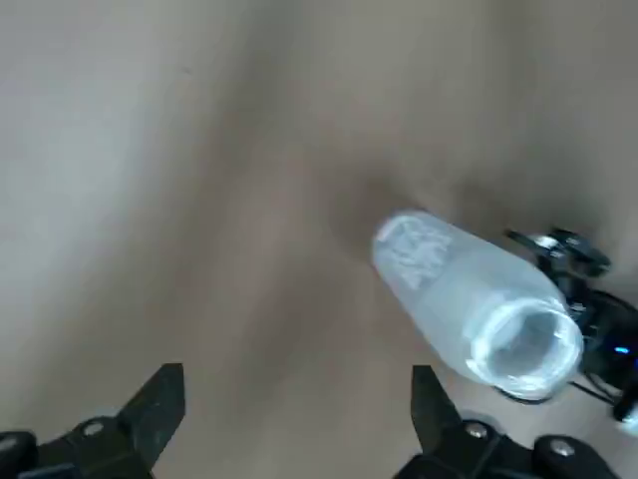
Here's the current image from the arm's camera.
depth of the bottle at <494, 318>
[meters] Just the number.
0.237
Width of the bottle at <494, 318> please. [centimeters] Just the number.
9.2
